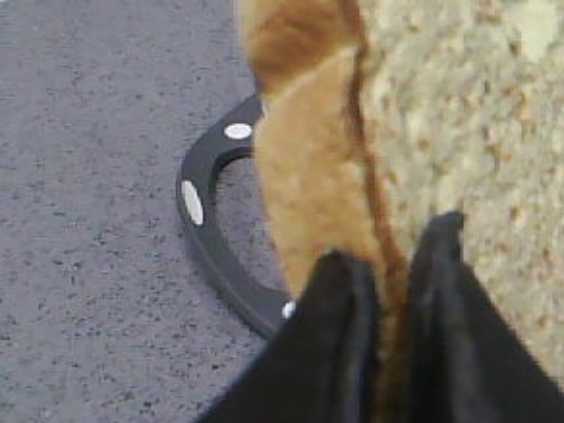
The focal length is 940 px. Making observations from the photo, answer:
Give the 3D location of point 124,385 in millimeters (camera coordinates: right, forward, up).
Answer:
(-66, 429, -73)

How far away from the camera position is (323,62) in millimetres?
113

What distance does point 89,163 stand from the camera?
1.819ft

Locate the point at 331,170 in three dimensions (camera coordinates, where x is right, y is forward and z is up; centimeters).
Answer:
(0.6, 11.4, 0.5)

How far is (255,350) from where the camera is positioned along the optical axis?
1.430 feet

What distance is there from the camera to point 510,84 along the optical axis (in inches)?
5.35

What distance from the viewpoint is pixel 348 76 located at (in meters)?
0.11

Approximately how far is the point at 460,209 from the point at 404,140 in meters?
0.01

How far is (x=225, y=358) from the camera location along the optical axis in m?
0.43

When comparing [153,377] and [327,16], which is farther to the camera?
[153,377]

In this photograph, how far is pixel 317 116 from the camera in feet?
0.37

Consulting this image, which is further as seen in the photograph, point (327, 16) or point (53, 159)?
point (53, 159)

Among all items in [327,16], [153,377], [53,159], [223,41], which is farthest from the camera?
[223,41]

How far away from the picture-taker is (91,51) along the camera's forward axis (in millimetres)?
653

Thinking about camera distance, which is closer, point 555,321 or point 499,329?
point 499,329

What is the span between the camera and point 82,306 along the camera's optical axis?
0.47m

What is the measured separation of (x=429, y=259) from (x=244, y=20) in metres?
0.04

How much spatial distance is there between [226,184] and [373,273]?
1.365 ft

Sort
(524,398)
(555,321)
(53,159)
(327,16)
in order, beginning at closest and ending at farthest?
(524,398) → (327,16) → (555,321) → (53,159)

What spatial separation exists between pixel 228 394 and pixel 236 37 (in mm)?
586

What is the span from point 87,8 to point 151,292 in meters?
0.30

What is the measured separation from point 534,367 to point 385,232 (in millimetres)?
30

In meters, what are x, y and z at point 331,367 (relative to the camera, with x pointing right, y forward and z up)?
(0.005, 0.087, -0.014)
